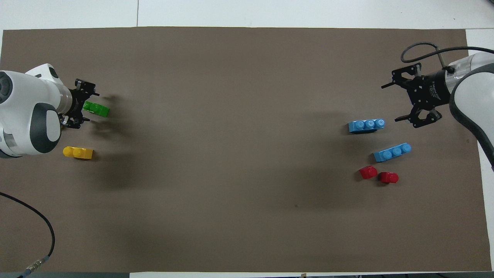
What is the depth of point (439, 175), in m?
0.843
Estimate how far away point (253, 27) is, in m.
0.898
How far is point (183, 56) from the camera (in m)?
0.889
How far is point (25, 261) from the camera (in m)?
0.812
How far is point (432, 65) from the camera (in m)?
0.884
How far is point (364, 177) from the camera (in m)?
0.839
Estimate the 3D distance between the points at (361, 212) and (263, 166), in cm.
34.3
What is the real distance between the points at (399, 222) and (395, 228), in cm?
2.3
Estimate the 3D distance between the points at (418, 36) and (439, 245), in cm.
67.9
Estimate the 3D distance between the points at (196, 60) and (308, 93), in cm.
38.9
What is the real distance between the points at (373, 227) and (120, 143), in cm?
84.2
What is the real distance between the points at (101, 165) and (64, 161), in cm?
12.2
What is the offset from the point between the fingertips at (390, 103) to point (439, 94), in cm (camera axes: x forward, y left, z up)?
-14.8, -2.2, -0.2
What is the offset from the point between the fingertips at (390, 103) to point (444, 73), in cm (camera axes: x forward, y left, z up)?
-15.2, -3.0, 4.1
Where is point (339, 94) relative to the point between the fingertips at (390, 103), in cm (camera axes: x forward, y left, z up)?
17.7, 7.4, 5.5
